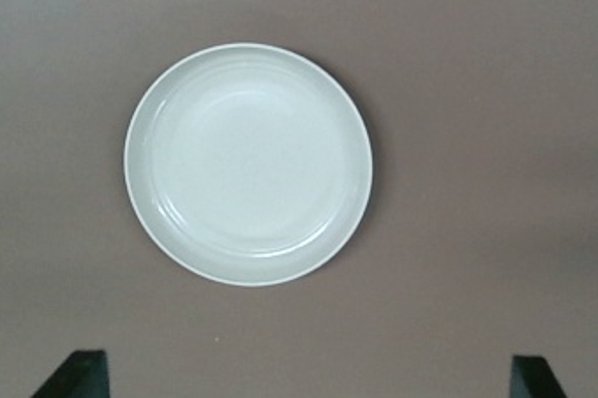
The beige plate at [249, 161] is located 0.41 m from the end effector's fingertips.
